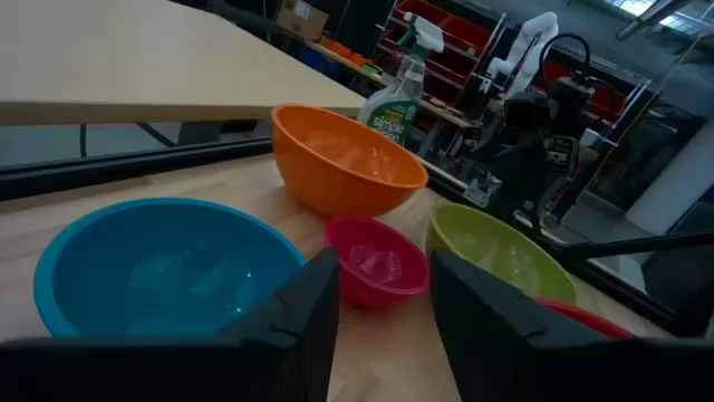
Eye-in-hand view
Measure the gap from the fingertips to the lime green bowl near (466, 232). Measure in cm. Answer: approx. 41.7 cm
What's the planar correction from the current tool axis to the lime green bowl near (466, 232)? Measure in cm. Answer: 13.7 cm to the right, 15.2 cm down
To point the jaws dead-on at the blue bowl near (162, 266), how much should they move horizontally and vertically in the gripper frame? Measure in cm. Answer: 15.4 cm to the left, 7.5 cm down
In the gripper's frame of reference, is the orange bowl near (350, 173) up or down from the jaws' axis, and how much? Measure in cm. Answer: 4.3 cm down
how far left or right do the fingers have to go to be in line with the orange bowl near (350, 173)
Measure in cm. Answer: 2.0 cm to the left
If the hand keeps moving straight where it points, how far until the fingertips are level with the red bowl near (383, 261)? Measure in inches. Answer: approx. 9.7 in
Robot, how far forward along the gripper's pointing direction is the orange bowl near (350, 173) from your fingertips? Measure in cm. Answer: approx. 26.9 cm
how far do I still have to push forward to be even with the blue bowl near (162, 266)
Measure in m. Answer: approx. 0.132 m
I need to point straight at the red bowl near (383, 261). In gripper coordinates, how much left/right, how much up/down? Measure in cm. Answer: 1.4 cm to the right, 13.3 cm down
